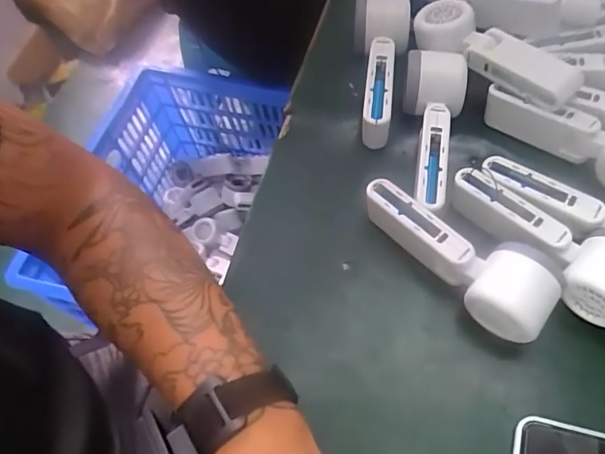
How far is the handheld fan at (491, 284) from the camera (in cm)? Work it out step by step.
Endpoints: (367, 208), (557, 303)
True size ≈ 16.3 cm
Apparent size = √((557 - 367)² + (303 - 208)²) = 212 px
Focal length ≈ 500 px
Depth = focal length · true size / apparent size = 500 · 16.3 / 212 = 38.4 cm
